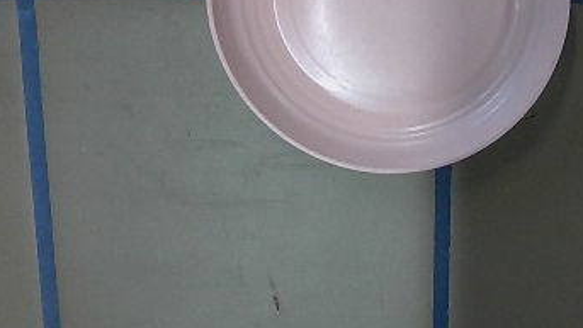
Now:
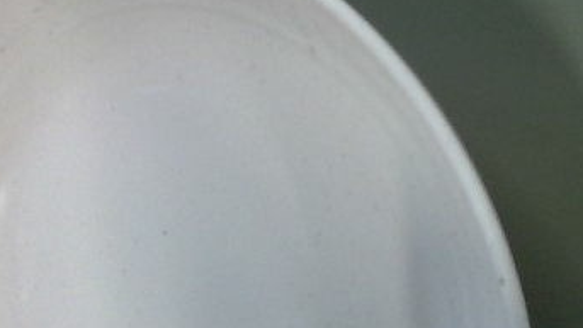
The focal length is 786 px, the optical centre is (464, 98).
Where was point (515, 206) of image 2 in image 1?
out of view
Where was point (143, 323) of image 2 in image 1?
out of view
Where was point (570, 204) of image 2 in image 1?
out of view
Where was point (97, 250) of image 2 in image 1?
out of view
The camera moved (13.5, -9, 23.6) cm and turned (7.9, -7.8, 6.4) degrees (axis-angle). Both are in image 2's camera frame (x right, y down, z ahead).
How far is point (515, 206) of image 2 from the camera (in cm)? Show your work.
Same point in image 1: out of view, so can't triangulate
Depth ≈ 21.7 cm
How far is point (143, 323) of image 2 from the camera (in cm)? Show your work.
Same point in image 1: out of view, so can't triangulate
Depth ≈ 21.8 cm
